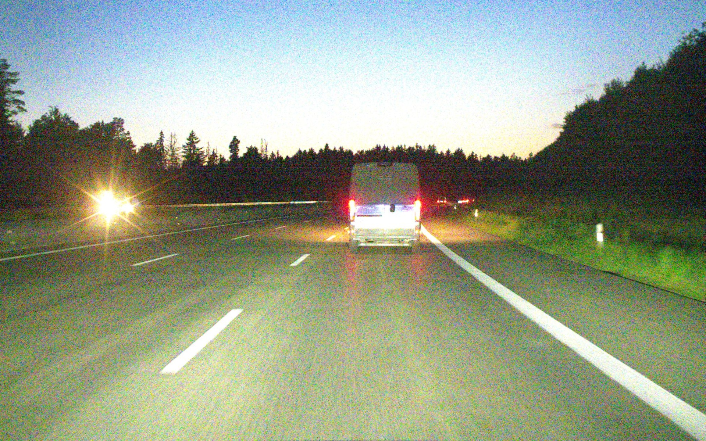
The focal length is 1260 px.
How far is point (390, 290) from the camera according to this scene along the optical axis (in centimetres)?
2082

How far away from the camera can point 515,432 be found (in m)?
8.30

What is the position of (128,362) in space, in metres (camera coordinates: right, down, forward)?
(-2.04, 1.34, 11.57)

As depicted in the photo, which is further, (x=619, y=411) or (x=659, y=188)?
(x=659, y=188)

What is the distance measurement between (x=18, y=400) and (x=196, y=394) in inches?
52.4

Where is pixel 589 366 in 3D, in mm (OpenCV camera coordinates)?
(2227, 1386, 11718)

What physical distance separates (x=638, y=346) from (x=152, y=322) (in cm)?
582

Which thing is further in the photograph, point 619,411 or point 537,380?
point 537,380

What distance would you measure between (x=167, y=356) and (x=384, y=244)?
22.9 meters

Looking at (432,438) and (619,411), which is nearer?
(432,438)

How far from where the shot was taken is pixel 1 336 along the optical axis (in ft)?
44.7

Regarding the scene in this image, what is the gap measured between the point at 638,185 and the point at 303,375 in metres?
45.4

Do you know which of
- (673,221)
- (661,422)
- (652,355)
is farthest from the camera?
(673,221)

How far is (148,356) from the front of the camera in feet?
39.2

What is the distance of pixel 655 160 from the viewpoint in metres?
57.7

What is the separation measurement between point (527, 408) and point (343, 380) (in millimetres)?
1905

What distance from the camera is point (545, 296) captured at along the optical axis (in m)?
19.7

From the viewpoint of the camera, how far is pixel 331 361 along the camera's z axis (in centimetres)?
1176

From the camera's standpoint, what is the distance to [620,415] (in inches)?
353

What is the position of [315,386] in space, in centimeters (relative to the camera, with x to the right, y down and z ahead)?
(-29, 138, 1027)

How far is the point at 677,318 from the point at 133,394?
29.0 feet

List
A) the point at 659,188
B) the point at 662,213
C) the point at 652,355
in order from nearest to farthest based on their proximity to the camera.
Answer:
the point at 652,355 → the point at 662,213 → the point at 659,188

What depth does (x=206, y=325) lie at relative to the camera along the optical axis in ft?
49.0
